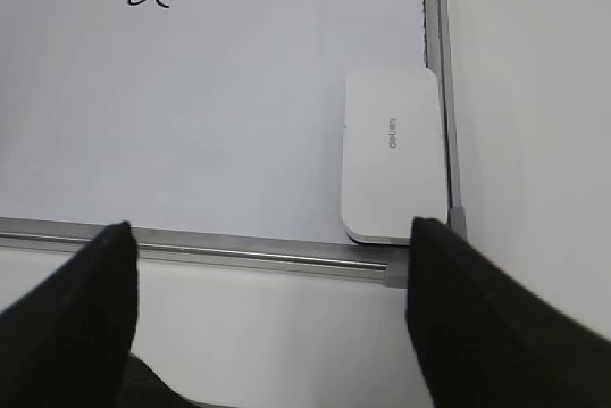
**How far must the fingertips go to be at the eraser near [393, 156] in inches? Return JSON.**
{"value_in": 9.4}

**How far away from the fingertips is the board near [193, 115] in inches? Return JSON.**
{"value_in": 12.4}

